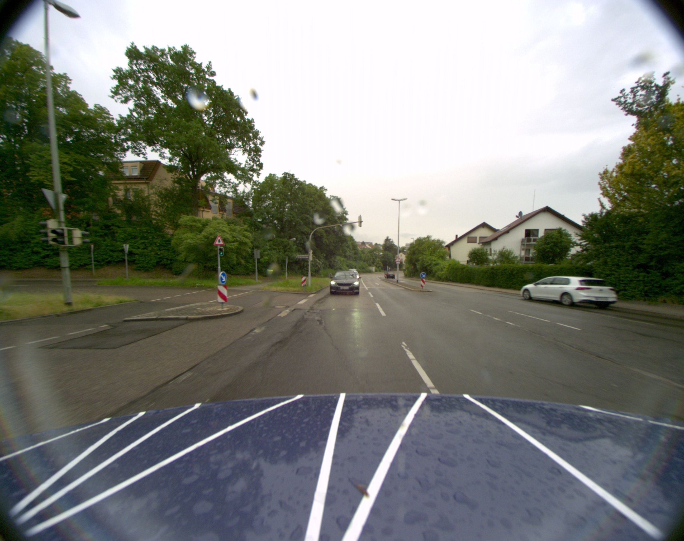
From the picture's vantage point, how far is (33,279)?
18536 mm

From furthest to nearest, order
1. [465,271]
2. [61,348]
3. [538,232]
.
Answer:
[538,232]
[465,271]
[61,348]

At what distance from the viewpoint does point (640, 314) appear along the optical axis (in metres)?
9.94

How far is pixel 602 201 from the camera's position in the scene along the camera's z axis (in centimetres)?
1375

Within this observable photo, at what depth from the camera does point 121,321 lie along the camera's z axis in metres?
7.67

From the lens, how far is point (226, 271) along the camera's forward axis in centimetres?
2924

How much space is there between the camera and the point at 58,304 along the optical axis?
892cm

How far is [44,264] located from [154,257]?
282 inches

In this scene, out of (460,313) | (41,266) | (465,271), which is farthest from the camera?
(465,271)

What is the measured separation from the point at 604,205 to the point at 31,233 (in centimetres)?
3936

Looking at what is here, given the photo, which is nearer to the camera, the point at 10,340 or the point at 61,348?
the point at 61,348

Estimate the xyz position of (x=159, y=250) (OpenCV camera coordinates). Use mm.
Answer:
(-20056, -2424, 26227)

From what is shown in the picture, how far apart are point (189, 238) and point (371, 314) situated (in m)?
14.8

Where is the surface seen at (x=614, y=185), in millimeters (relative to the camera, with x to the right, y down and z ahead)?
(15434, -4961, 13679)

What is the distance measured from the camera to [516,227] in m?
38.7

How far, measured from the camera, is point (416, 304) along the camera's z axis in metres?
11.2

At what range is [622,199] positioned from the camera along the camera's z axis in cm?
1284

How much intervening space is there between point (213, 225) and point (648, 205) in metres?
25.8

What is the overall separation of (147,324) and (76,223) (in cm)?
2604

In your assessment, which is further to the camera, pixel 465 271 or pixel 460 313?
pixel 465 271

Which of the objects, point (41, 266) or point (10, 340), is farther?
point (41, 266)

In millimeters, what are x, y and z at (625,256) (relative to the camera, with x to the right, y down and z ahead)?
(14994, -881, 12748)

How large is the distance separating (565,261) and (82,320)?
1561 inches
